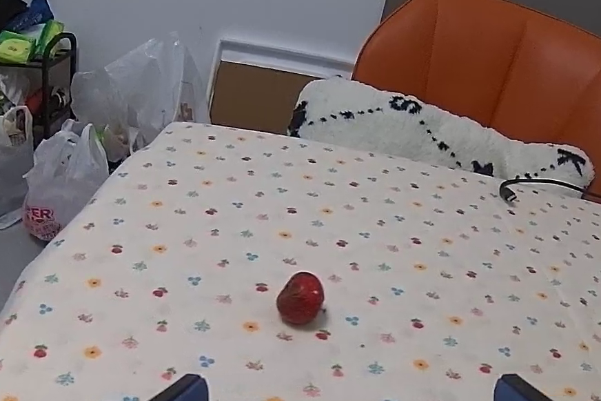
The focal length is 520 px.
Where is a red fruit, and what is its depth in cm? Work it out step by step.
Location: (299, 301)
Edge pixels: (285, 321), (317, 278)
Size in the image = √((317 - 285)² + (321 - 278)²) = 54 px
True size ≈ 2.7 cm
Depth = focal length · true size / size in the image = 520 · 2.7 / 54 = 26.0 cm
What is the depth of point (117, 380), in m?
0.20
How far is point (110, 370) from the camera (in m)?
0.21
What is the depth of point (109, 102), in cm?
131.6
